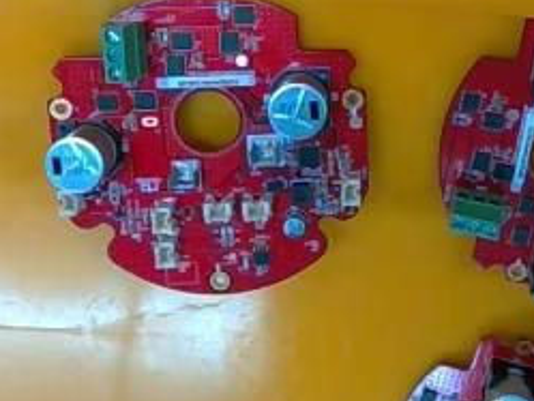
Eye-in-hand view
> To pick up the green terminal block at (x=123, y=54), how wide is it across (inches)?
0.5 inches
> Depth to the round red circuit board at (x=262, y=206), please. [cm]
25.0 centimetres
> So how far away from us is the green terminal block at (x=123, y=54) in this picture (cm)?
23.1 centimetres
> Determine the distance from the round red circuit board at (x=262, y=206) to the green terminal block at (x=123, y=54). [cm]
6.0 centimetres
